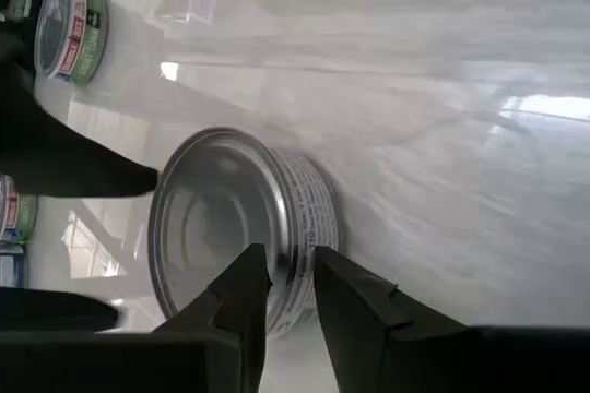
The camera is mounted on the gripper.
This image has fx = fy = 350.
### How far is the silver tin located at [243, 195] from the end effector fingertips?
approx. 2.8 centimetres

